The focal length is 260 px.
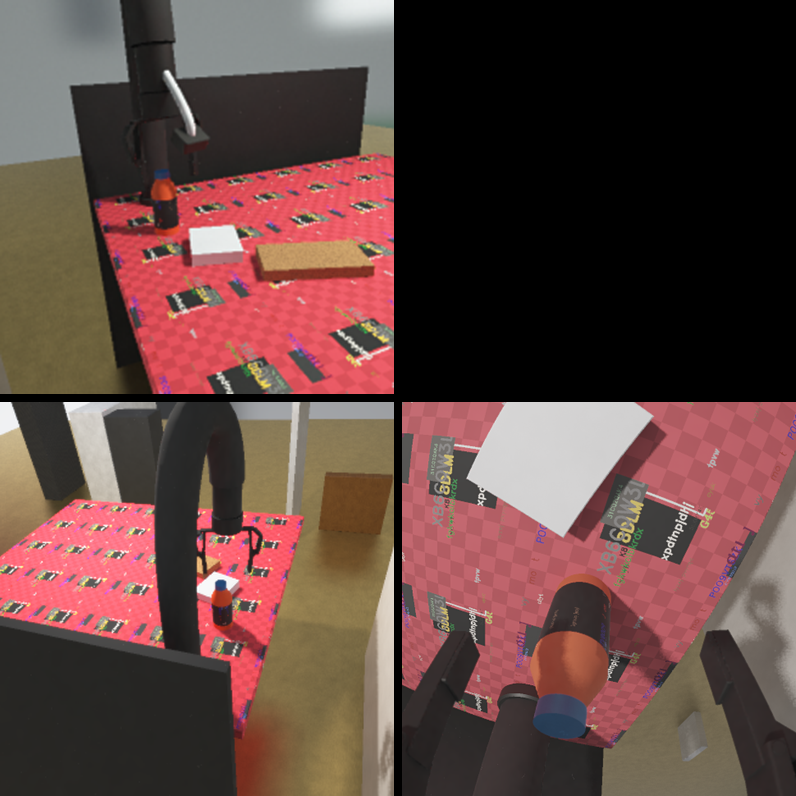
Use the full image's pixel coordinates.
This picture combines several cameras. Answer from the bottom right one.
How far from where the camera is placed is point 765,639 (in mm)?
538

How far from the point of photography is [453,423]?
0.16 meters

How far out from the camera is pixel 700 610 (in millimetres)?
246

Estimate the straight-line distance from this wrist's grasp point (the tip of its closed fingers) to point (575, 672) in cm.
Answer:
4.5

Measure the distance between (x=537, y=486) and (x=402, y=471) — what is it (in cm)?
15.1

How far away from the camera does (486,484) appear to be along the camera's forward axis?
0.17 m

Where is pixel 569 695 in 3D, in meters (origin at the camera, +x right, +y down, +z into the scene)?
(-0.017, 0.054, 0.140)

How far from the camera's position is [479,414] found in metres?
0.16

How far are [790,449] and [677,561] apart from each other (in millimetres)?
146

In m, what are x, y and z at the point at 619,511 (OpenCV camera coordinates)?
(0.016, -0.069, 0.200)

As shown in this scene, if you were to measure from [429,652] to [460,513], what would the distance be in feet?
0.71

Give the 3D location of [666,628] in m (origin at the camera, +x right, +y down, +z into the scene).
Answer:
(0.069, 0.031, 0.261)

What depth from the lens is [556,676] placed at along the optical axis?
0.478 feet

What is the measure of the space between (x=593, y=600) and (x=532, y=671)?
0.07 m

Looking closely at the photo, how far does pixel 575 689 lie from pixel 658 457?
17.0 cm

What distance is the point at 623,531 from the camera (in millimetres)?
209

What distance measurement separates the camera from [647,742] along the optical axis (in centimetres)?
170.9

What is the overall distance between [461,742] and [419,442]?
19.45 inches

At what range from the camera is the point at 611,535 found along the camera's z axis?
21.2 cm
